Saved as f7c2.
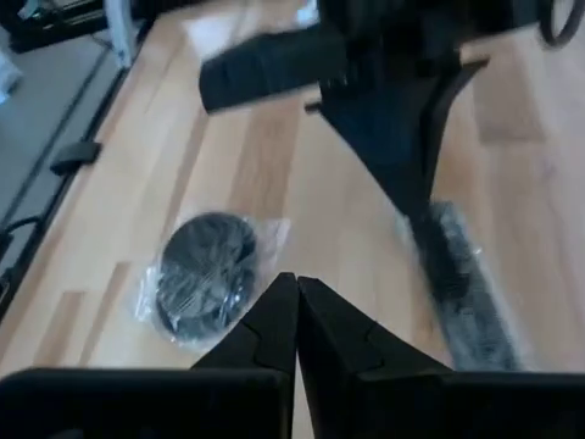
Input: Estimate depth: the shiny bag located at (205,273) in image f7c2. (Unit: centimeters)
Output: 26.7 cm.
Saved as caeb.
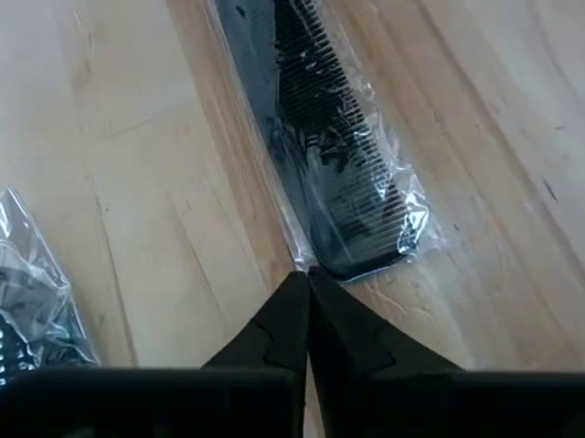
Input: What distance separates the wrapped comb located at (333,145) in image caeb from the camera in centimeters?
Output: 9.0 cm.
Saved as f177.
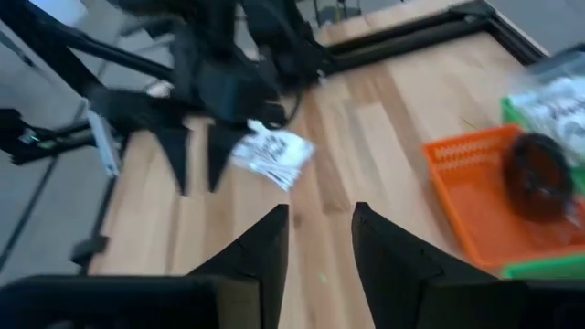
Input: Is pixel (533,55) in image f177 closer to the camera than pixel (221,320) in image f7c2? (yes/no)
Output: No.
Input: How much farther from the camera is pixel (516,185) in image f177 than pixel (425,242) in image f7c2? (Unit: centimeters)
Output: 8.5 cm.
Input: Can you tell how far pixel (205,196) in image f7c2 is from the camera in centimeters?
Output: 31.7 cm.
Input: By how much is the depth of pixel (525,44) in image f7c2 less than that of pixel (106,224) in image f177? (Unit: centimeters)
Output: 18.3 cm.
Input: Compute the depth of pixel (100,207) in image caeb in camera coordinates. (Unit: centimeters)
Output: 9.7 cm.
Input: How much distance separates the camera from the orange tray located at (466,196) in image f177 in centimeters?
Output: 36.5 cm.
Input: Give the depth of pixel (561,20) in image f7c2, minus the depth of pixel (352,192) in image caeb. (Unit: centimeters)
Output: 22.3 cm.
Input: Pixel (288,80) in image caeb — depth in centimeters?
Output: 9.4 cm.
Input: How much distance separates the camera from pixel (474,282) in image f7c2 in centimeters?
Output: 22.5 cm.
